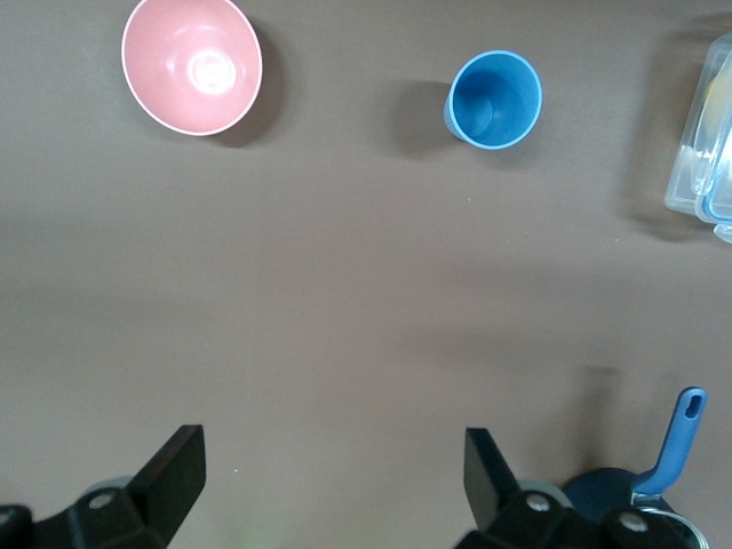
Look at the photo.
- the surface at (312, 413) range from camera (cm): 59.0
- the surface at (392, 294) ↔ the surface at (251, 272) distance (cm): 17.6
- lens-to-surface at (593, 55) distance (cm): 48.9
- the surface at (641, 413) vs the surface at (228, 169) farther: surface at (641, 413)
- measured depth of the surface at (251, 272) (cm): 54.1
